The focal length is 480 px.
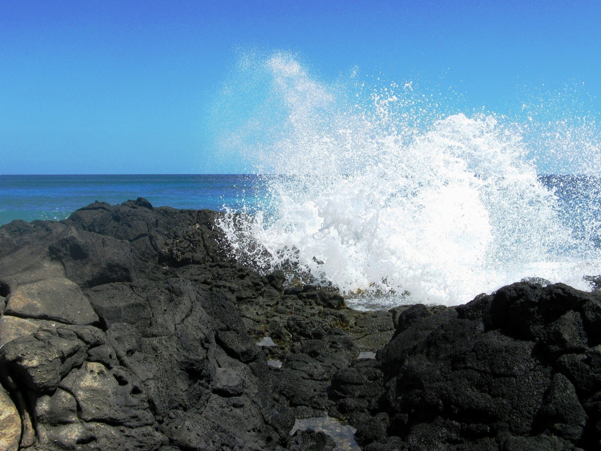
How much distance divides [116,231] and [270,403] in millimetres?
7439

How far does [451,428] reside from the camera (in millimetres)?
3413

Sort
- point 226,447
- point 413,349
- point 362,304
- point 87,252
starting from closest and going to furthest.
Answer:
point 226,447 < point 413,349 < point 87,252 < point 362,304

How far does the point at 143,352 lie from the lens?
11.3 ft

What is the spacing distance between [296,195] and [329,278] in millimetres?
4028

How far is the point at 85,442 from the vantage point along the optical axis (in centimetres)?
280

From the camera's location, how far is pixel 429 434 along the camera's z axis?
3435 mm

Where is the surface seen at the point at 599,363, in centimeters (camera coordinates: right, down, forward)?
(206, 95, 332)

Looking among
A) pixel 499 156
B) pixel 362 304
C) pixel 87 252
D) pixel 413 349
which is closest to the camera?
pixel 413 349

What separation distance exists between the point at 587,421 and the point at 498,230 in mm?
8663

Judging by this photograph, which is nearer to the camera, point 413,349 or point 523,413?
point 523,413

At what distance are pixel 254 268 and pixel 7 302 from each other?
6.85m

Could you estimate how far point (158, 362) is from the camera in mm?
3436

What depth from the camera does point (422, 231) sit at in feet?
32.2

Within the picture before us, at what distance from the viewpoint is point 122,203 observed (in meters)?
11.8

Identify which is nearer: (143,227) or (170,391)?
(170,391)

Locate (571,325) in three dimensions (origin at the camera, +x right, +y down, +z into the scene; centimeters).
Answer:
(200, 74, 356)

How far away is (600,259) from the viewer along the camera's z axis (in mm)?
11752

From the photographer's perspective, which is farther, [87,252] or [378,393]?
[87,252]

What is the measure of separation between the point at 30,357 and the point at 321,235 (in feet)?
26.1

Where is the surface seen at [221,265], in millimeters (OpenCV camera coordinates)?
(-1503, 766, 9139)

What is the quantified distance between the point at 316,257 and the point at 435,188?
2882mm

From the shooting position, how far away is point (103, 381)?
3.05 m
